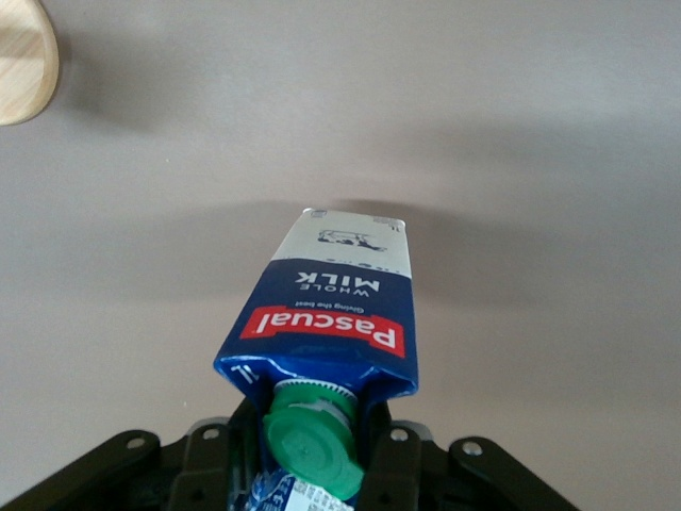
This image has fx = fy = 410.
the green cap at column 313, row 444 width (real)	0.028 m
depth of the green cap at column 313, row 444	0.124 m
